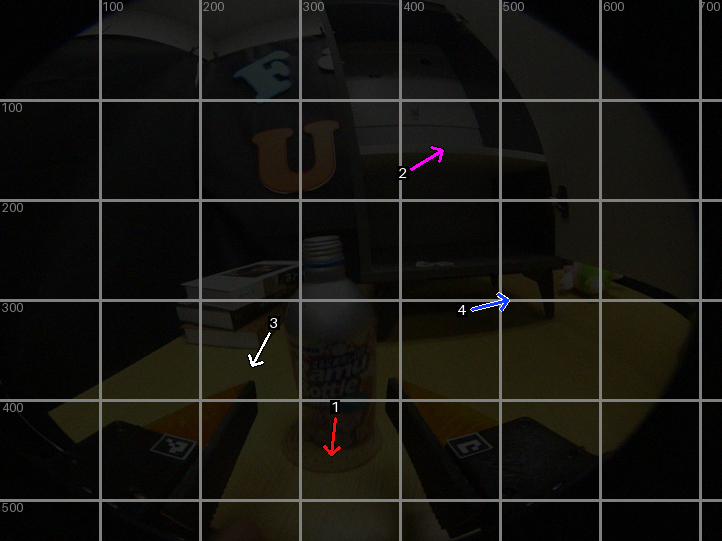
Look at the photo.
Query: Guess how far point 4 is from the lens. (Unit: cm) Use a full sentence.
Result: From the look of it, point 4 is 53.0 centimetres from the camera.
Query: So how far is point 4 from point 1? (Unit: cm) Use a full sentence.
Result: Between point 4 and point 1, the distance is 52.3 centimetres.
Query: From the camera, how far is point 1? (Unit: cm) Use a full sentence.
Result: The distance from the camera to point 1 comes out to 17.3 centimetres.
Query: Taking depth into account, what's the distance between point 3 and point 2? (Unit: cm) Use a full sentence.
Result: The segment joining point 3 and point 2 has a length of 45.3 centimetres.
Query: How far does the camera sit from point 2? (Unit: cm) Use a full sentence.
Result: In this image, the depth of point 2 is roughly 31.8 centimetres.
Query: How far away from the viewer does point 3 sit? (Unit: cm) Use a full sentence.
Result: The estimated depth of point 3 from the camera is 33.6 centimetres.
